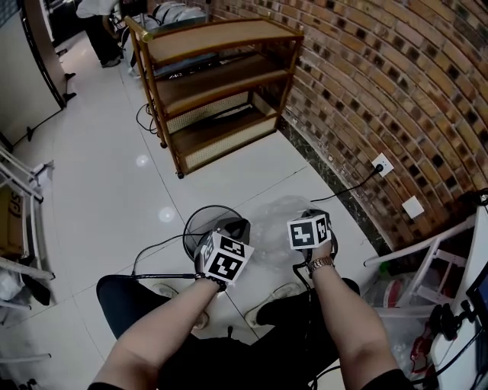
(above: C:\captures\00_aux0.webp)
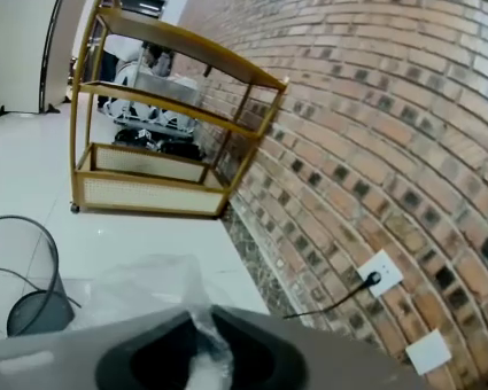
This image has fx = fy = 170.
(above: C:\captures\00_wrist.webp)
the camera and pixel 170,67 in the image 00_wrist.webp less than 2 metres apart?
No.

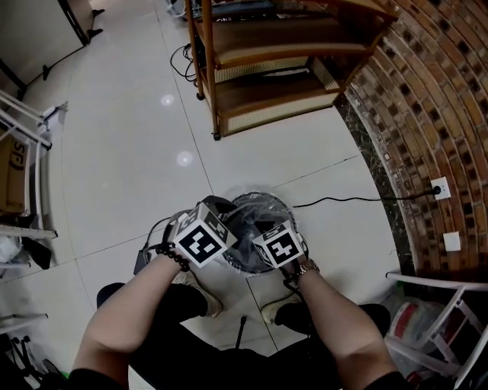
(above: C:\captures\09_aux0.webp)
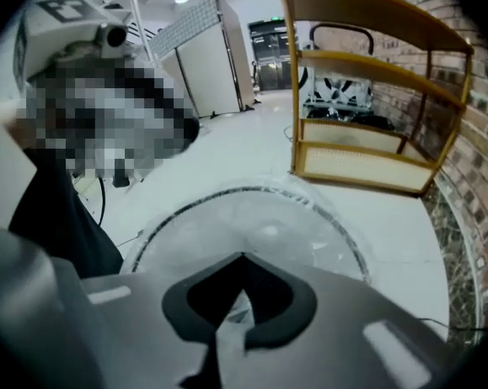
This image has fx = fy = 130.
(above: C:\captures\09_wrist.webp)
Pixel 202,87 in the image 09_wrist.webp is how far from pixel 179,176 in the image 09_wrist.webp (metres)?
1.72 metres.

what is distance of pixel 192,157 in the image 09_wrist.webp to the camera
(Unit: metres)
0.90 metres.

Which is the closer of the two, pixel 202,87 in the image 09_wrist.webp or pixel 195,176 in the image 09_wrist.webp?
Pixel 195,176 in the image 09_wrist.webp.

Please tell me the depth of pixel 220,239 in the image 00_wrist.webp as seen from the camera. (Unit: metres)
0.79 metres.

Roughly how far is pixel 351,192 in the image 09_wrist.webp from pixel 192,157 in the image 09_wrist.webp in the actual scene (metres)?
0.98 metres.

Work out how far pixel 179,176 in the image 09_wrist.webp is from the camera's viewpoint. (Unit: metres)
0.75 metres.

